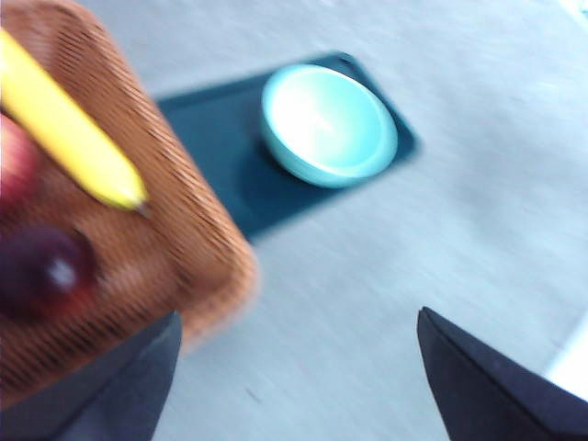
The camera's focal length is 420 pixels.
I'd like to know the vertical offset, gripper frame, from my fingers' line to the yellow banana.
49 millimeters up

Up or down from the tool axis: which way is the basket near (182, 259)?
down

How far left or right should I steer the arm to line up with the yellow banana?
184 millimeters left

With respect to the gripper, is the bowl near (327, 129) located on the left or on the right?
right

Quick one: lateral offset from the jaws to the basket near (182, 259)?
90 millimeters left

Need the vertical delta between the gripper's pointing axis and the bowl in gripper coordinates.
9 millimeters up

